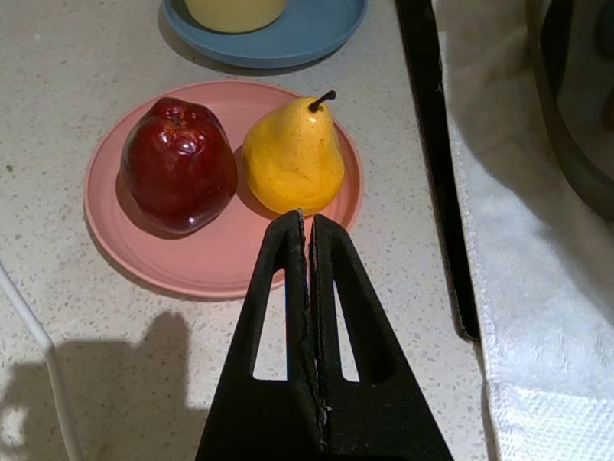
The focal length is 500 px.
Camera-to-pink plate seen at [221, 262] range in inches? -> Approx. 12.6 in.
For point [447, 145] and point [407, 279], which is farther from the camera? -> Point [447, 145].
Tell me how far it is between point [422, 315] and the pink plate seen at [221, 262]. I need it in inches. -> Approx. 5.2 in.
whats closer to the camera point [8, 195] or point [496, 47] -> Point [8, 195].
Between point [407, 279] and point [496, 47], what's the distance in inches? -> Approx. 10.0 in.
